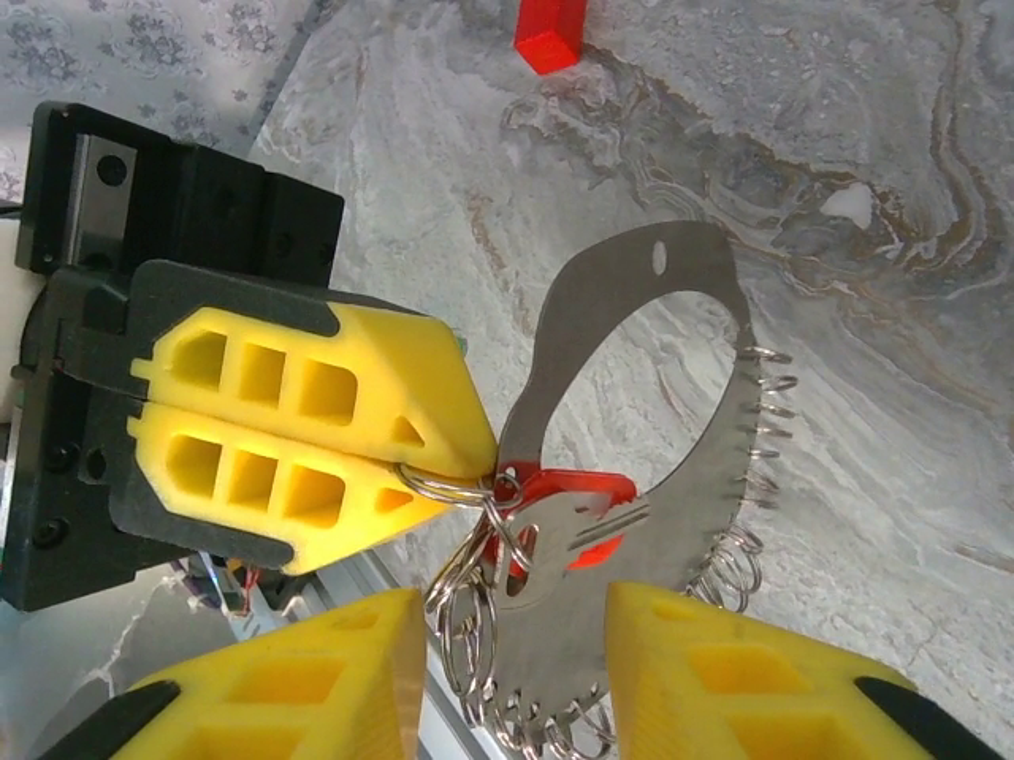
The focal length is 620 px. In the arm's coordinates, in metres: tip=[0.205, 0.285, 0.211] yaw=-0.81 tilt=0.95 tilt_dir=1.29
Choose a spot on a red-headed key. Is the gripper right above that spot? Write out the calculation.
Red-headed key: pixel (579, 483)
Spot straight below the gripper: (798, 599)
Error right in the picture ≈ -0.003 m
Error up in the picture ≈ 0.025 m
Picture right, in the arm's axes = (cos(yaw), sin(yaw)) = (cos(-0.81), sin(-0.81)) = (0.689, -0.724)
Picture up, in the arm's axes = (-sin(yaw), cos(yaw)) = (0.724, 0.689)
Move = error right × picture right + error up × picture up = -0.003 × (0.689, -0.724) + 0.025 × (0.724, 0.689) = (0.016, 0.019) m
Goal = tip + move = (0.205, 0.285) + (0.016, 0.019) = (0.221, 0.304) m
Length of the move = √(0.016² + 0.019²) = 0.025 m
Lined up (within 0.02 m)? 0.025 ≥ 0.02, so no
